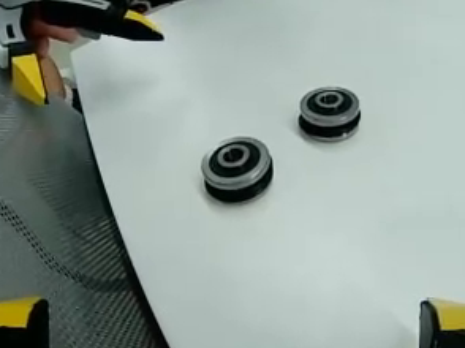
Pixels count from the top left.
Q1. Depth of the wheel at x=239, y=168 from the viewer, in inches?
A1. 7.7 in.

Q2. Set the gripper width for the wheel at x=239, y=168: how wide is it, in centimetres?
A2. 4.3 cm.

